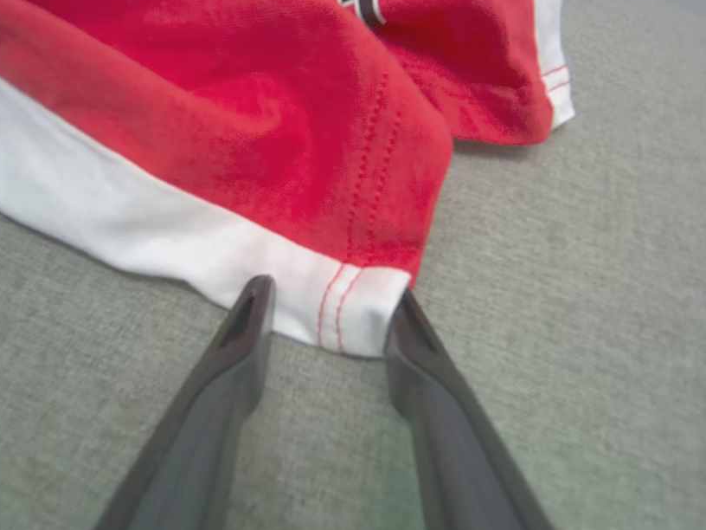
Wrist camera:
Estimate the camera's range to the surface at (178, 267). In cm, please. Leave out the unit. 10.0
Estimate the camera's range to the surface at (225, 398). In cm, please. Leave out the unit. 7.3
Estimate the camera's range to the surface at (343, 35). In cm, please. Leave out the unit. 9.7
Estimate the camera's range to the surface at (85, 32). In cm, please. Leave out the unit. 9.5
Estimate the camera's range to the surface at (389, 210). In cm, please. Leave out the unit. 10.2
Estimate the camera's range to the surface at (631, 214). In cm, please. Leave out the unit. 13.5
